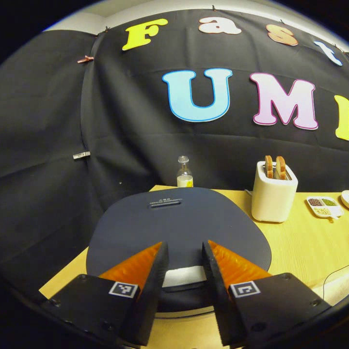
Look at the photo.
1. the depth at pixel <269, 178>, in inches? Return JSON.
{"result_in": 15.5}
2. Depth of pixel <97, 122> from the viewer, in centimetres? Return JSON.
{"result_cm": 80.4}
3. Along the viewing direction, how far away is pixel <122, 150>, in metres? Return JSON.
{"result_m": 0.843}
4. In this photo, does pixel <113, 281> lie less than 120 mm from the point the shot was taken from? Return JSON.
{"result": true}
